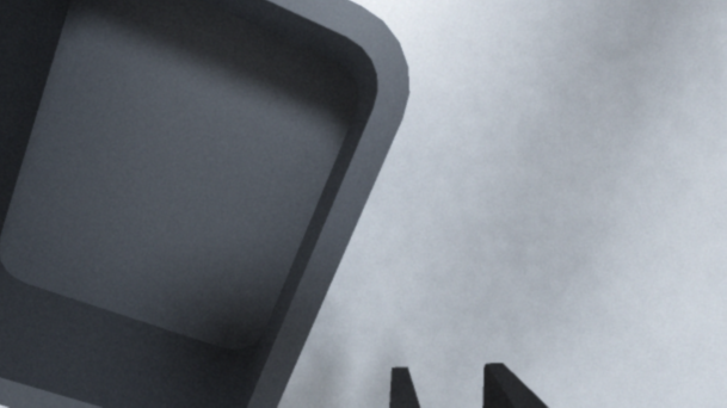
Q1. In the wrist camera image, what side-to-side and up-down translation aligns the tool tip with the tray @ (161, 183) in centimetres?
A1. Left by 8.4 cm, then up by 3.4 cm.

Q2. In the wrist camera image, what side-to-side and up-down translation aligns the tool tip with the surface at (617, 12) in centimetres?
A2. Right by 8.1 cm, then up by 9.5 cm.

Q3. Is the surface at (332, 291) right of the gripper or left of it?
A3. Left.

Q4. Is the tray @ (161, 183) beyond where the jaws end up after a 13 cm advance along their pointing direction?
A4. No.

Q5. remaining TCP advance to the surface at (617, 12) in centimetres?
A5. 7.9 cm.

